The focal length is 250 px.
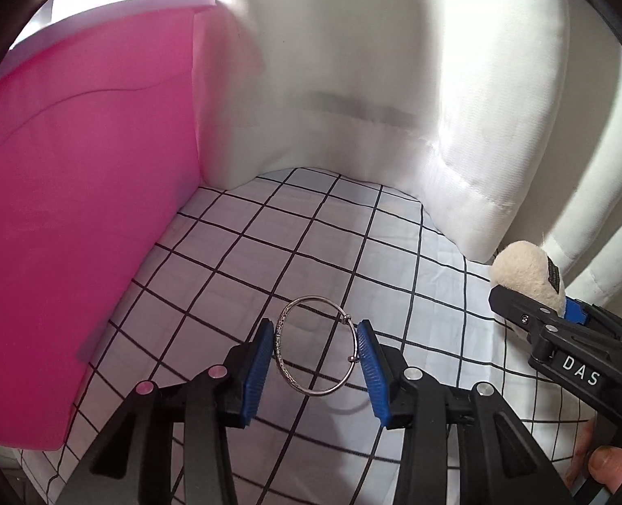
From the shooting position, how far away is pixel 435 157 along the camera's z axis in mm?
189

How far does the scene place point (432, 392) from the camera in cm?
6.3

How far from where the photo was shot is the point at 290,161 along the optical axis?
25.7 centimetres

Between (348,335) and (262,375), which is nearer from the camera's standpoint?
(262,375)

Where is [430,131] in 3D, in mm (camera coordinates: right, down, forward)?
(105, -110, 187)

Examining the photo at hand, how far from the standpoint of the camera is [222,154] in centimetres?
20.9

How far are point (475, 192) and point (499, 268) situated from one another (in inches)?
2.70

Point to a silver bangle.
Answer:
(315,346)

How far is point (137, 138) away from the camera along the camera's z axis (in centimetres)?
12.2

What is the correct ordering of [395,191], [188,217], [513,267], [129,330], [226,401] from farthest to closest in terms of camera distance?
[395,191]
[188,217]
[129,330]
[513,267]
[226,401]

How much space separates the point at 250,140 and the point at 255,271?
120 mm

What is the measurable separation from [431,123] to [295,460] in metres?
0.266

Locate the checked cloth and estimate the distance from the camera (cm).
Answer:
(242, 251), 18.6 cm

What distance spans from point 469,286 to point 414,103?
16.7 cm

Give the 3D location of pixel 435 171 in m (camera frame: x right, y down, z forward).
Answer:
(0.109, -0.073, 0.193)

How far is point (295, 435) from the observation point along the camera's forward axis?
110mm

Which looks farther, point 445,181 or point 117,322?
point 445,181

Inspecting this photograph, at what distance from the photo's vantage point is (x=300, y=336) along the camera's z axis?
0.148 metres

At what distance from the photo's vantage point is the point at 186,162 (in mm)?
193
